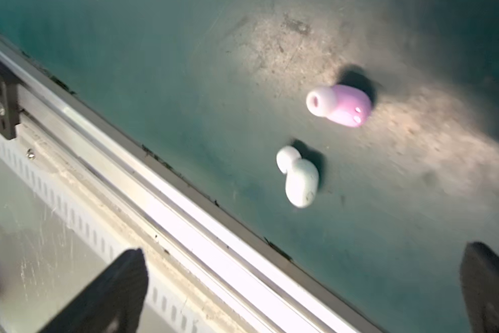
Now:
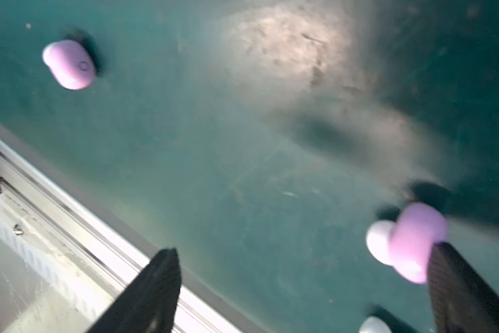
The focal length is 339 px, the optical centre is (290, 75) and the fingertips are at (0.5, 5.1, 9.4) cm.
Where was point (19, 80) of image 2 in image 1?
[43, 5]
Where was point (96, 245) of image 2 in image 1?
[94, 155]
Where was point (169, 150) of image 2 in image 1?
[150, 38]
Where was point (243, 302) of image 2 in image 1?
[203, 174]
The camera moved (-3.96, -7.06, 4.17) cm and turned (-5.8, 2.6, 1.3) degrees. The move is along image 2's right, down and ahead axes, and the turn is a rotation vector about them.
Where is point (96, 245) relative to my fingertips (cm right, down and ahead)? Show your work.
Match in image 1: (94, 155)
Lens distortion: small
Without the rotation = (94, 155) rotated by (5.8, -2.6, -1.3) degrees = (79, 126)
Disparity in y = 126 - 245 = -119 px
Pixels from centre = 126 - 75 = 51 px
Depth = (focal length * move down - pixels from centre * move ahead) / disparity = (339 * (-7.06) - 51 * 4.17) / (-119) = (-2393.34 - 212.67) / (-119) = -2606.01 / (-119) = 21.9 cm
Right of the camera: about -12.6 cm
Down from the camera: about 10.2 cm
Offset = (right, down, depth) - fingertips = (-12.6, 10.2, 21.9) - (0.5, 5.1, 9.4) = (-13.1, 5.1, 12.5) cm
Between the fingers? no
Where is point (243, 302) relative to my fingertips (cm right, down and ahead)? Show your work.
Match in image 1: (203, 174)
Lens distortion: small
Without the rotation = (203, 174) rotated by (5.8, -2.6, -1.3) degrees = (191, 141)
Disparity in y = 141 - 302 = -161 px
Pixels from centre = 141 - 75 = 66 px
Depth = (focal length * move down - pixels from centre * move ahead) / disparity = (339 * (-7.06) - 66 * 4.17) / (-161) = (-2393.34 - 275.22) / (-161) = -2668.56 / (-161) = 16.6 cm
Right of the camera: about -2.3 cm
Down from the camera: about 10.4 cm
Offset = (right, down, depth) - fingertips = (-2.3, 10.4, 16.6) - (0.5, 5.1, 9.4) = (-2.8, 5.3, 7.2) cm
Between the fingers? no
